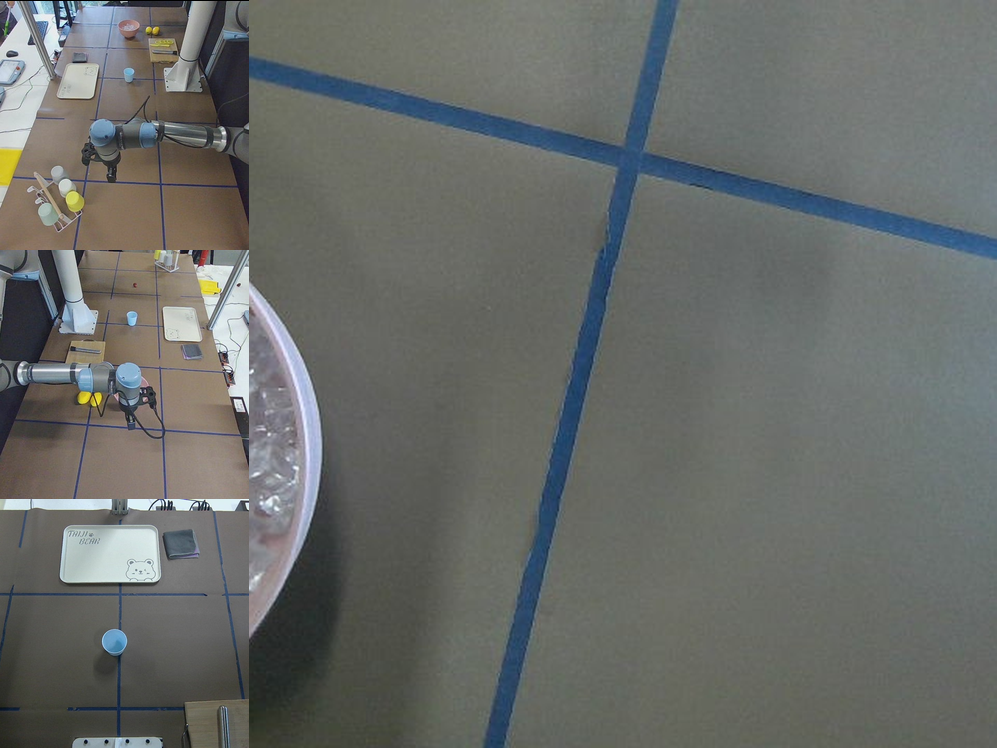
Q: Where along the depth axis is the spot at pixel (x=473, y=594), counting from the camera? No need to be exact. Reply in plain English.
A: Somewhere near 352 millimetres.
Q: Work out how far the spot at pixel (x=973, y=226) is from the spot at pixel (x=775, y=357). No need to be exact. Reply in plain English.
A: Around 121 millimetres.
Q: How far into the scene is the spot at pixel (x=425, y=367), counting from the camera? No need to be exact. Reply in plain English.
A: It's 348 millimetres away.
Q: Estimate the camera's range to the spot at pixel (x=444, y=644). No need to be exact. Reply in plain English.
A: Depth: 351 millimetres.
Q: In the actual world, the spot at pixel (x=444, y=644) is how far from the spot at pixel (x=473, y=594)? No need to be exact. Reply in plain English.
A: Around 28 millimetres.
Q: Tell me the distance between the camera and the spot at pixel (x=973, y=226). No need to be exact. Reply in plain English.
A: 371 millimetres, roughly.
